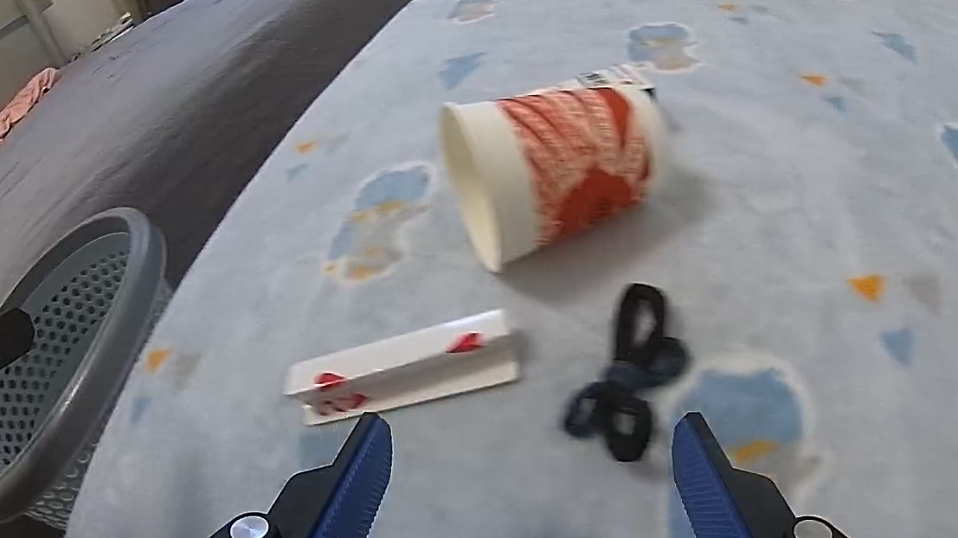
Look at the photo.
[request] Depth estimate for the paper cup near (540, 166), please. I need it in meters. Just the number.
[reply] 0.183
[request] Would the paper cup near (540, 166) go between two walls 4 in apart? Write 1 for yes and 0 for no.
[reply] 1
